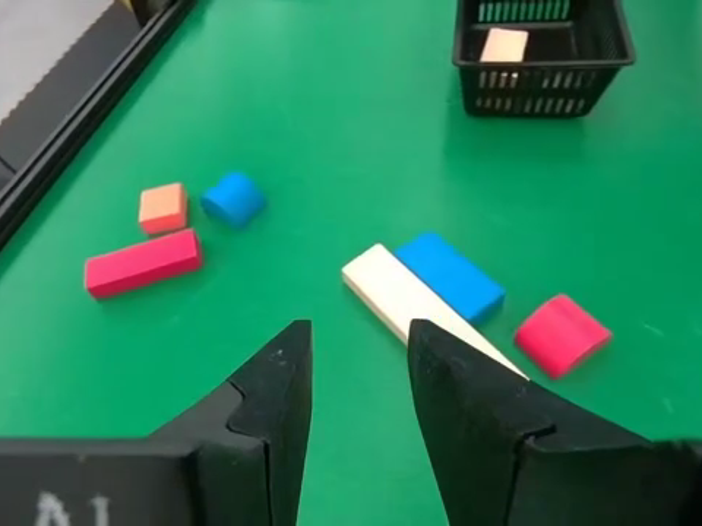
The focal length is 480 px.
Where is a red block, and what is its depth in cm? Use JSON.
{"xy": [155, 260], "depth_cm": 30.7}
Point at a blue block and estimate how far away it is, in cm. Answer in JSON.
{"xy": [470, 292], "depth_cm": 25.9}
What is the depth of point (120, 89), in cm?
44.8
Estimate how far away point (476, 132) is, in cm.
35.1
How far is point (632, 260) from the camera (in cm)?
27.1
